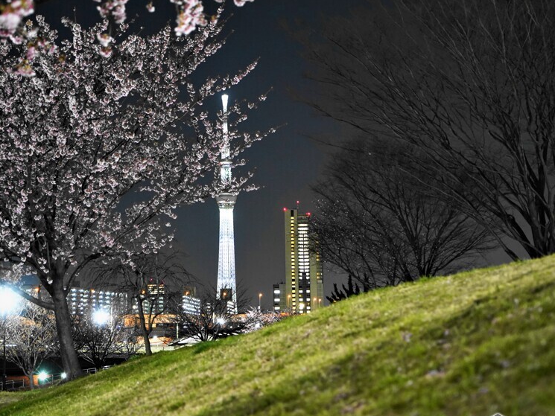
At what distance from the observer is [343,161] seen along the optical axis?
96.1ft

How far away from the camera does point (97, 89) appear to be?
20.1 meters

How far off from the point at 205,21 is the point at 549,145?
9.50 meters

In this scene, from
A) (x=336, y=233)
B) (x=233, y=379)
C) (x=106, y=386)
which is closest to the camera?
(x=233, y=379)

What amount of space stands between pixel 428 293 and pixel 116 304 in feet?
207

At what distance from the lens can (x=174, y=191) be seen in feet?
69.0

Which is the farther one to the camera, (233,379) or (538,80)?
(538,80)

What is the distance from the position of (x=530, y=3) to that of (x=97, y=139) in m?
14.2

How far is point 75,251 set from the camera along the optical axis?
1994 centimetres

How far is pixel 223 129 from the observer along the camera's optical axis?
22679mm

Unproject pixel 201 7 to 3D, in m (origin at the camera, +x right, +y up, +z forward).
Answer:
(-1.07, 2.82, 7.67)

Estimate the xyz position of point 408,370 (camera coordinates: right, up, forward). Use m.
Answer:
(1.24, -1.55, 5.44)

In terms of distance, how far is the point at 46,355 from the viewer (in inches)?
2404

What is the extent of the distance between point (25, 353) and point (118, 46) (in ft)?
136

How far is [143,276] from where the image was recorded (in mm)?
33958

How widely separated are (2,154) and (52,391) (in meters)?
7.97

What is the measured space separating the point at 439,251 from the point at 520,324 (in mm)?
24436

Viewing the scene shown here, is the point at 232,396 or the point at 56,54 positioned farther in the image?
the point at 56,54

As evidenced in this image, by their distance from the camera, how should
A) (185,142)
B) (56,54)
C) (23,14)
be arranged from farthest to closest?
1. (185,142)
2. (56,54)
3. (23,14)

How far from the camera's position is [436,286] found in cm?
1019

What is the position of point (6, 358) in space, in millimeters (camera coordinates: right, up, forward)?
(-27727, -15406, 55261)

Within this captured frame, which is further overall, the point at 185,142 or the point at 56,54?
the point at 185,142

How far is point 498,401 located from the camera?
422 centimetres
